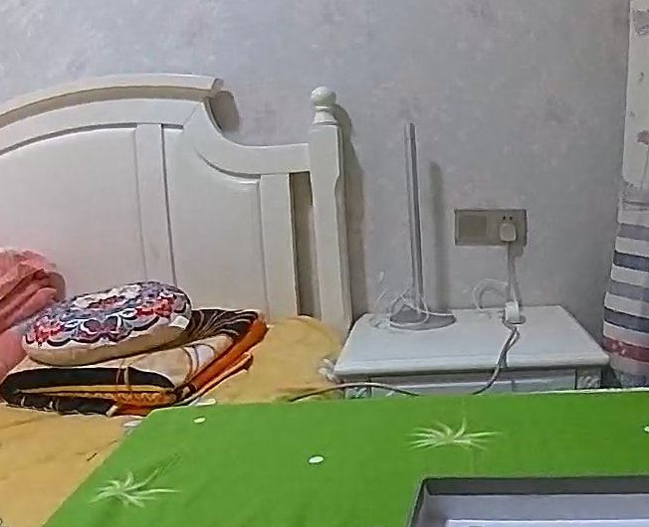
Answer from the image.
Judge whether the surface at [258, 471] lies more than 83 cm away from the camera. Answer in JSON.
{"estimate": false}
